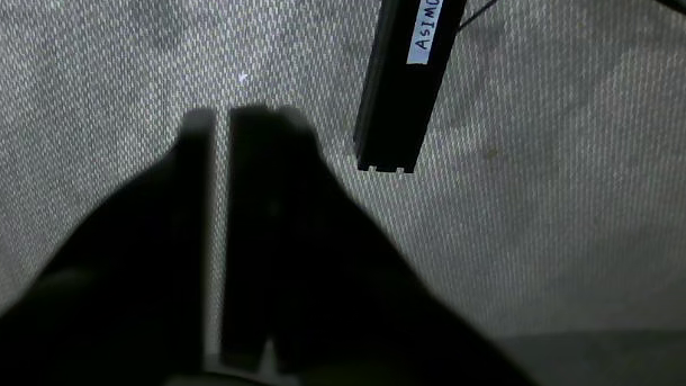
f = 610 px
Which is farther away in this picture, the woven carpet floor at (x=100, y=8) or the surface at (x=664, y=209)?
It's the surface at (x=664, y=209).
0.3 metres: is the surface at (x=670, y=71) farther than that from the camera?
Yes
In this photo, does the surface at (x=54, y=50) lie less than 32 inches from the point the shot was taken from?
Yes
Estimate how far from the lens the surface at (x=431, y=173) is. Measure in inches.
It's about 25.9 inches away.
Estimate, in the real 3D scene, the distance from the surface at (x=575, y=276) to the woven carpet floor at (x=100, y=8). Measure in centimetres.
My estimate is 60.0 centimetres.
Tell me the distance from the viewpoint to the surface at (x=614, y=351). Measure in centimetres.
85.4 centimetres from the camera.
